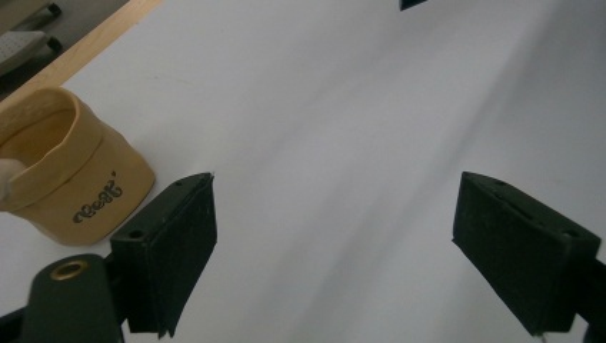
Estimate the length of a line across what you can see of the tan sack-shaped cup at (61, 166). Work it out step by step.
Real size ≈ 7.0 cm
Edge pixels: (19, 216), (100, 122)
Size in pixels = √((100 - 19)² + (216 - 122)²) = 124 px
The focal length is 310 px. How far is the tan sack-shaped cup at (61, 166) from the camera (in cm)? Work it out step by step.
Distance = focal length · real size / size in pixels = 310 · 7.0 / 124 = 17.5 cm
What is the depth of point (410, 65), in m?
0.247
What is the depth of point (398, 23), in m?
0.273
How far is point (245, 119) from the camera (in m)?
0.253
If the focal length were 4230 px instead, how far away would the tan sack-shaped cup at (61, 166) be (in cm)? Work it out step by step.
Distance = focal length · real size / size in pixels = 4230 · 7.0 / 124 = 238.8 cm
